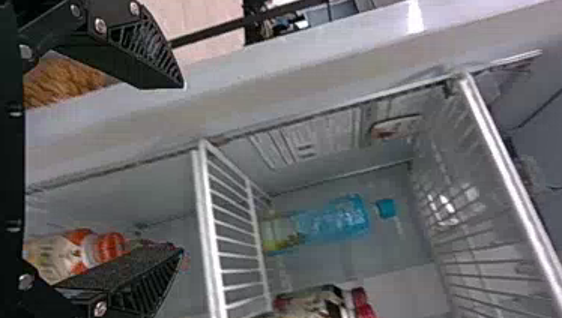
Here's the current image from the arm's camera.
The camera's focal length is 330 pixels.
What's the camera's distance to the spot at (71, 261)?
[a] 384 millimetres
[b] 649 millimetres
-> a
Would the spot at (556, 126) be more than 300 millimetres from the camera in this shot?
[a] No
[b] Yes
-> b
Check: the spot at (167, 62) nearer than 80 millimetres to camera?
[a] No
[b] Yes
-> a
The spot at (173, 14) is less than 3000 millimetres from camera, true?
[a] No
[b] Yes
-> b
Estimate the true distance between the spot at (214, 11) and the spot at (438, 257).
[a] 2774 millimetres
[b] 1439 millimetres
-> a
distance from camera to the spot at (493, 305)?
[a] 578 millimetres
[b] 371 millimetres
-> b
Which has the larger distance to the camera, the spot at (438, 257) or the spot at (214, 11)?
[a] the spot at (214, 11)
[b] the spot at (438, 257)
-> a
